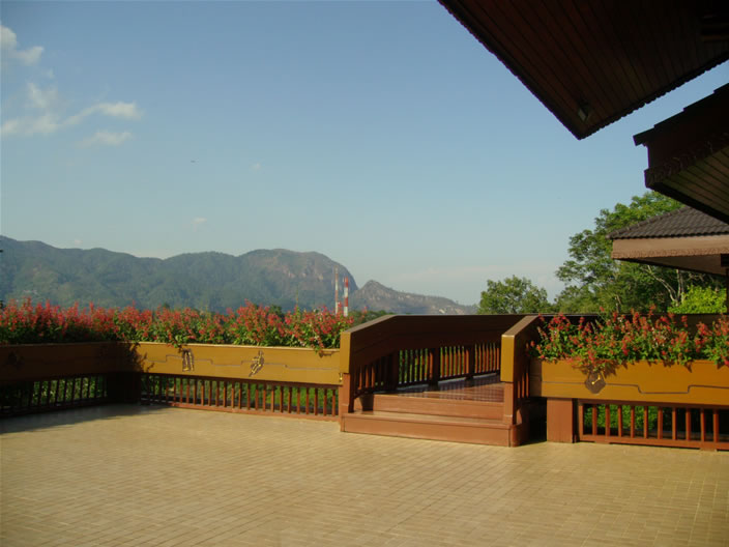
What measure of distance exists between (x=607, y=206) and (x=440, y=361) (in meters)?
39.2

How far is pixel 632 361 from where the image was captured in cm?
751

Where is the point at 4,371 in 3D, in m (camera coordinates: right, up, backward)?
(-5.29, -1.44, -9.18)

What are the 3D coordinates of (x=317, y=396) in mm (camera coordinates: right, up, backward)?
(-725, -1889, -9617)

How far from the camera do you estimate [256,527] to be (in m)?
4.58

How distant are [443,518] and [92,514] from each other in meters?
2.74

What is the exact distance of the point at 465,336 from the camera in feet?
36.4

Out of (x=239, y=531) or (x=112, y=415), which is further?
(x=112, y=415)

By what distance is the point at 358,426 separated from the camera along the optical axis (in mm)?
8453

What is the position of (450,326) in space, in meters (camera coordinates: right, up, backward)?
(1.49, -0.92, -10.73)

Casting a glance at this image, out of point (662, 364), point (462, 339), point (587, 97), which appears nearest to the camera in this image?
point (587, 97)

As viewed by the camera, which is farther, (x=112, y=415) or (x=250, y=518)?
(x=112, y=415)

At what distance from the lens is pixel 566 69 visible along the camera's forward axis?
186 inches

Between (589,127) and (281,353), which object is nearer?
(589,127)

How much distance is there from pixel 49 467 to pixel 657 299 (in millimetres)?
40191

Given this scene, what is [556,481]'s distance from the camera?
598cm

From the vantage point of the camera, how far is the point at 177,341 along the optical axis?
10.5 metres

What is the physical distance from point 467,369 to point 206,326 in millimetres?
4698

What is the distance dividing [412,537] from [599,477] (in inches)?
102

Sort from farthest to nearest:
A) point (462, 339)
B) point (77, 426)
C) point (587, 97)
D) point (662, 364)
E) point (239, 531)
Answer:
point (462, 339)
point (77, 426)
point (662, 364)
point (587, 97)
point (239, 531)

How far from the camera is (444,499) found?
5.35m

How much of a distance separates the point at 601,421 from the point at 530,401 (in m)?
8.02

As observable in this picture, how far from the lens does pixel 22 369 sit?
939 cm
